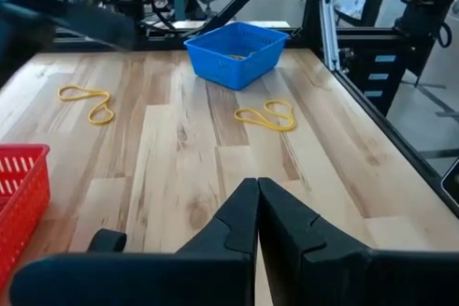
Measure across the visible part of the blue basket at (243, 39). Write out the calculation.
Actual size ≈ 17.0 cm
Opposite edges: (194, 72), (287, 36)
Size in pixels = √((287 − 194)² + (72 − 36)²) = 100 px
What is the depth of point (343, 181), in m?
0.327
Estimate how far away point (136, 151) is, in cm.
35.4
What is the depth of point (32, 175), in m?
0.244
